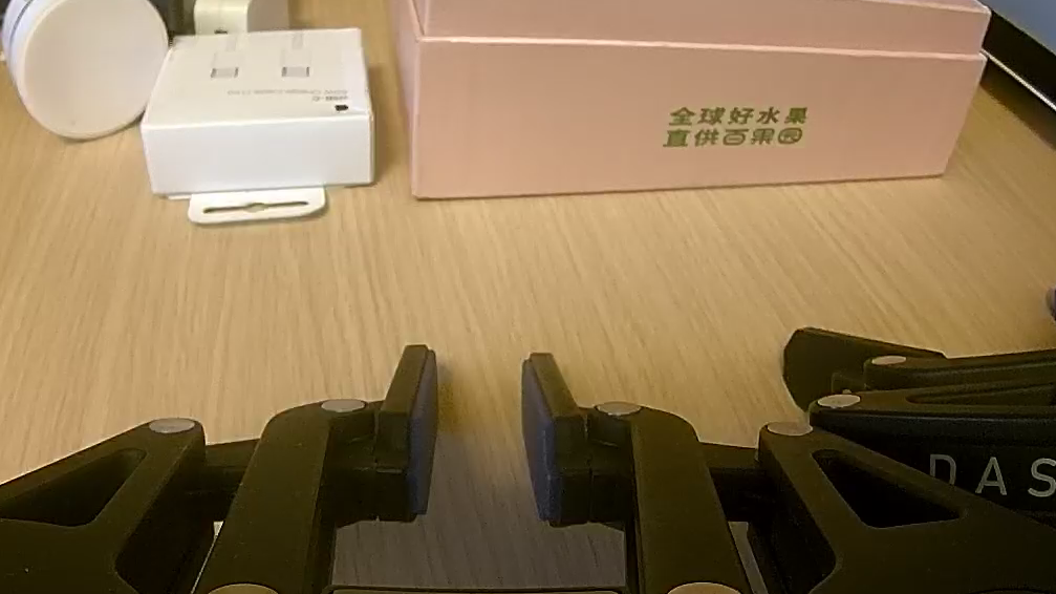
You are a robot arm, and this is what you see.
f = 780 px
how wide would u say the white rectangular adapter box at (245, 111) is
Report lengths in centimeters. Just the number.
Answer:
7.0
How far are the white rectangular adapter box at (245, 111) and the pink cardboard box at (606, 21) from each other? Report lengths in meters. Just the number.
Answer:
0.108
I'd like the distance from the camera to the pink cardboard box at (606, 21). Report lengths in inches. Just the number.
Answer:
8.5
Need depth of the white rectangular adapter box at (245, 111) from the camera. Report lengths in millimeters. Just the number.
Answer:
225
